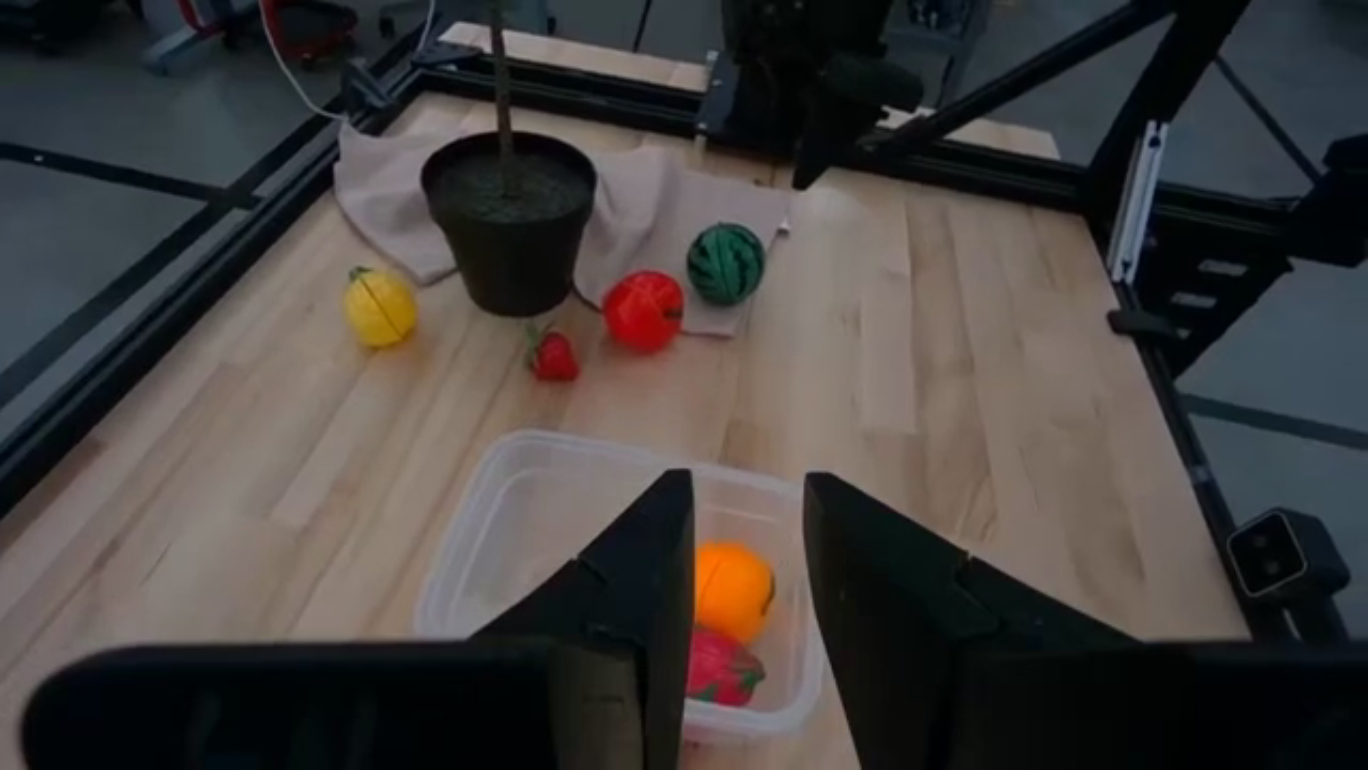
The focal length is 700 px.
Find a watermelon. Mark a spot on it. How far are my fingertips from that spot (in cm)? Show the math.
Where the fingertips would meet: at (753, 513), depth ≈ 11.0 cm
Watermelon: at (729, 249), depth ≈ 52.5 cm
Forward = object depth − fingertip depth = 52.5 − 11.0 = 41.5 cm
Right of the fingertips ≈ 2.1 cm
Down from the fingertips ≈ -12.7 cm
Total distance = √(forward² + right² + down²) = √(41.5² + 2.1² + (-12.7)²) = 43.5 cm
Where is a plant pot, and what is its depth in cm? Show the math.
Location: (509, 234)
Edge pixels: (437, 224), (586, 224)
Span in pixels = 586 − 437 = 149 px
Physical span ≈ 10.0 cm
Depth = focal length × physical span / span in pixels = 700 × 10.0 / 149 = 47.0 cm
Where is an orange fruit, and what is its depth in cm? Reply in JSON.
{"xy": [734, 576], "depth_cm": 35.2}
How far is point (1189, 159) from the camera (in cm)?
270.2
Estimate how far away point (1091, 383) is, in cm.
55.8
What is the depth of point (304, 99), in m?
2.266
